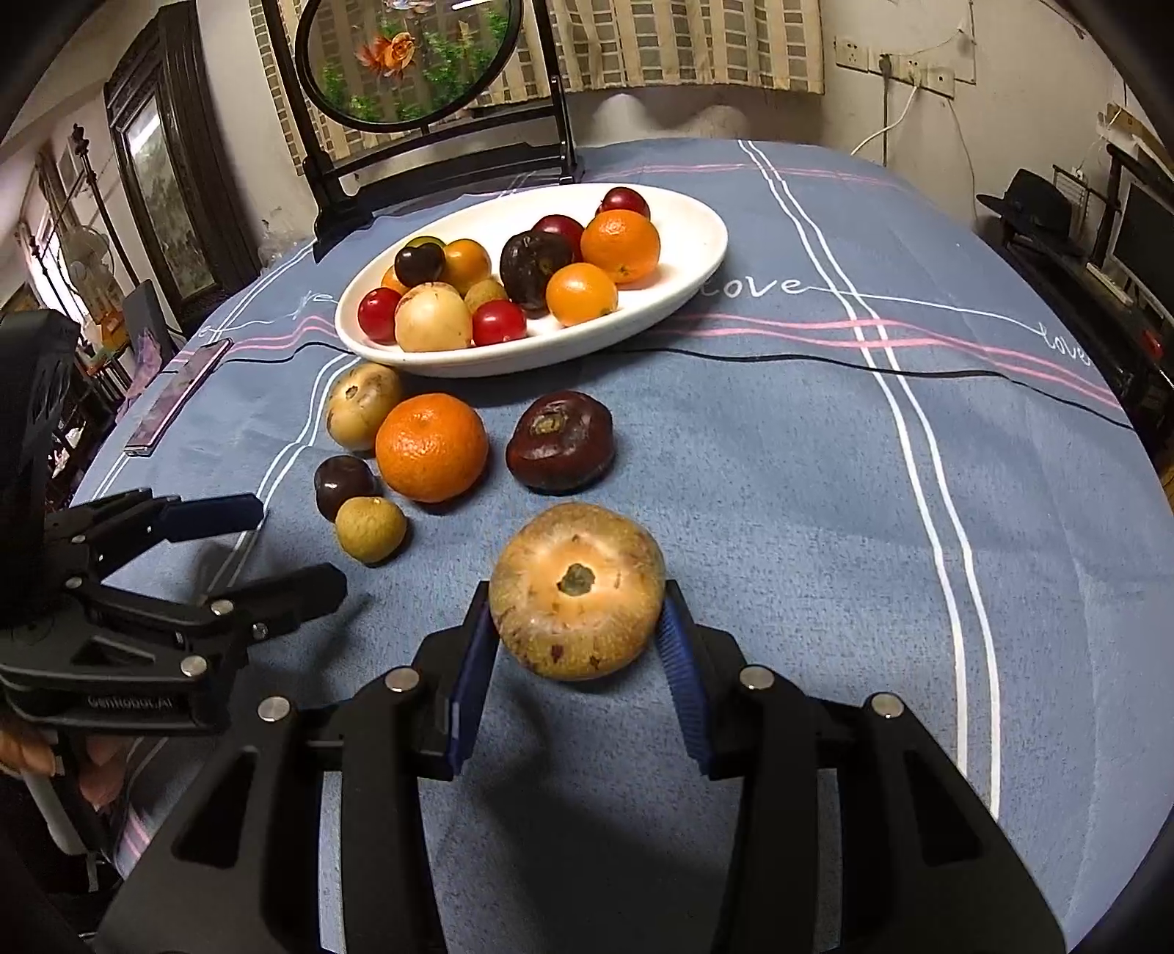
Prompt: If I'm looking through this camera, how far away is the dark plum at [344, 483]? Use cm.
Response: ~16.4 cm

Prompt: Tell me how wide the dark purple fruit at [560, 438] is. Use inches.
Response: ~1.6 in

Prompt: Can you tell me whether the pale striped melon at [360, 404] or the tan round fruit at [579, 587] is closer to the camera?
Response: the tan round fruit

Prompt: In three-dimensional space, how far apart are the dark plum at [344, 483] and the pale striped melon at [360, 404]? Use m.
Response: ~0.042 m

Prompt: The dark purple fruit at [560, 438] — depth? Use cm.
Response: ~16.1 cm

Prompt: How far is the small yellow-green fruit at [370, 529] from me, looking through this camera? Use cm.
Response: ~14.9 cm

